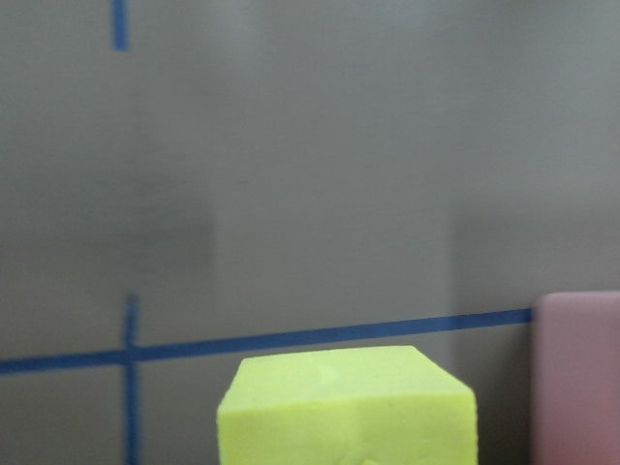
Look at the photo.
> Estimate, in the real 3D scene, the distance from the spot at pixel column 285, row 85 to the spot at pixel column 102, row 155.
approx. 12.4 cm
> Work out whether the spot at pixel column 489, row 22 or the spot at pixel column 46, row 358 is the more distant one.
the spot at pixel column 489, row 22
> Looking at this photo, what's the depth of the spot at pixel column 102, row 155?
approx. 28.1 cm
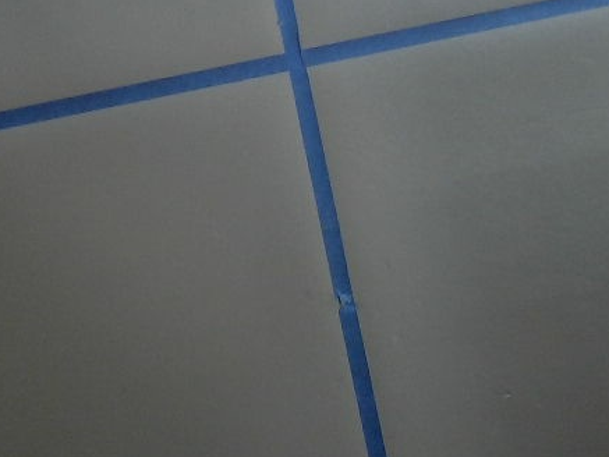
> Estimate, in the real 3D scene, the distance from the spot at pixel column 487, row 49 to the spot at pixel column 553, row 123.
approx. 5.4 cm
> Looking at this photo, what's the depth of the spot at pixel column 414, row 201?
approx. 35.6 cm
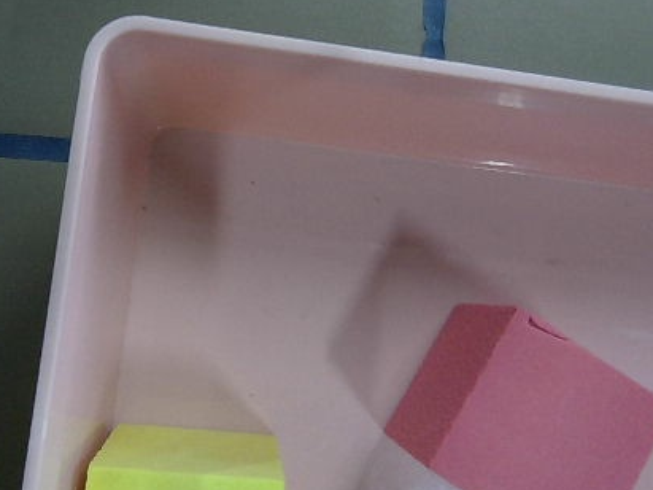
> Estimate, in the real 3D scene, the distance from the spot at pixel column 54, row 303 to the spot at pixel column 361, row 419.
approx. 15.2 cm
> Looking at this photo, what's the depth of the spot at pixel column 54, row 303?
approx. 19.5 cm
